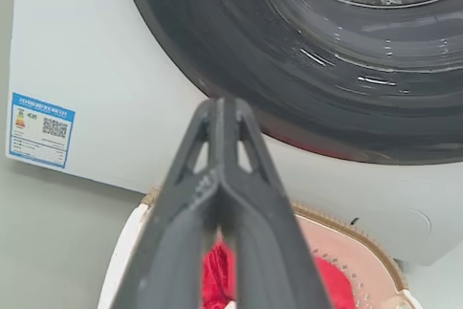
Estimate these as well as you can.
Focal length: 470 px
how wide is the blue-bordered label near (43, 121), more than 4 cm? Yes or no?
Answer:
yes
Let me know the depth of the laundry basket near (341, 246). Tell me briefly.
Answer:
The depth is 52.2 cm.
